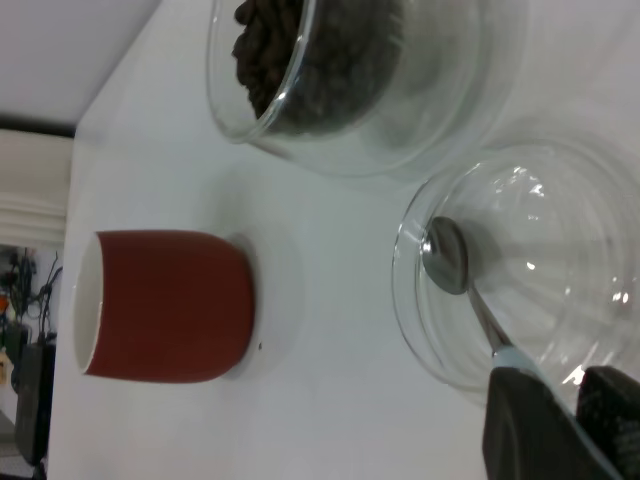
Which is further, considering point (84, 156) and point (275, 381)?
point (84, 156)

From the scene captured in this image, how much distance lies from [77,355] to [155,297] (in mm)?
74

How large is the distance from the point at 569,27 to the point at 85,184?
74.9 cm

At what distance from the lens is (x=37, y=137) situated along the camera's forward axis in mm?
915

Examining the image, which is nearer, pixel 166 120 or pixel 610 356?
pixel 610 356

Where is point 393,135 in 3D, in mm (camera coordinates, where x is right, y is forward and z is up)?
(33, 257, 47)

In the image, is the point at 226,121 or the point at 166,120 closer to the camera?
the point at 226,121

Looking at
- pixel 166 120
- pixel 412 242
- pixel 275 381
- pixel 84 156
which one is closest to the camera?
pixel 412 242

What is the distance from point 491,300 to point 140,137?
49.1cm

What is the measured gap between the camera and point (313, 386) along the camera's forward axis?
0.30 m

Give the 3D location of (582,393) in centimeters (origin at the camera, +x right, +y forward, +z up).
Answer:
(5.4, 12.4, -3.0)

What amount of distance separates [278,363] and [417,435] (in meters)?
0.11

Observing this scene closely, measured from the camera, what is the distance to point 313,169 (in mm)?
319

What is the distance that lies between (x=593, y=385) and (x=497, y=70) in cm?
13.2

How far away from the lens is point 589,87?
184 millimetres

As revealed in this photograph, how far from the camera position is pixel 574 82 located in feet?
0.62

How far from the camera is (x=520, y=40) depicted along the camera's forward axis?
8.24 inches

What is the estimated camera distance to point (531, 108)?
0.20m

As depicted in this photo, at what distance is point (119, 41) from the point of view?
2.240ft

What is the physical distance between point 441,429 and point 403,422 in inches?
0.83

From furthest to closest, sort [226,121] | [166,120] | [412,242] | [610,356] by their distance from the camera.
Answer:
[166,120], [412,242], [226,121], [610,356]

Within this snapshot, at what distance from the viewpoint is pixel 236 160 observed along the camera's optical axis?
0.41 m

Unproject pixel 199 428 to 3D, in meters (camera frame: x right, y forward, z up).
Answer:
(-0.078, 0.416, -0.125)
